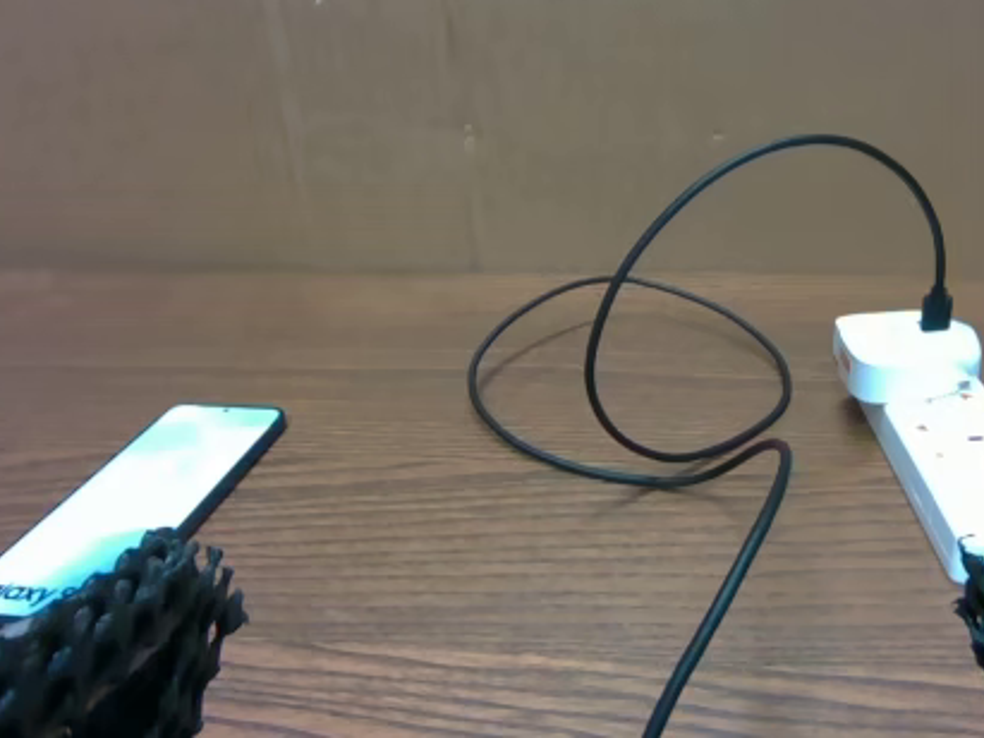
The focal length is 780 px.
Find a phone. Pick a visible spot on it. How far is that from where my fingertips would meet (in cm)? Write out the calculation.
Where the fingertips would meet: at (609, 589), depth ≈ 9.5 cm
Phone: at (168, 478), depth ≈ 39.6 cm
Ahead = object depth - fingertip depth = 39.6 - 9.5 = 30.1 cm
Right of the fingertips ≈ -22.7 cm
Down from the fingertips ≈ 5.5 cm
Straight-line distance = √(ahead² + right² + down²) = √(30.1² + (-22.7)² + 5.5²) = 38.1 cm
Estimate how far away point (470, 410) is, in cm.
45.9
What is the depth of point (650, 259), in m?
0.63
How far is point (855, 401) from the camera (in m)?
0.45
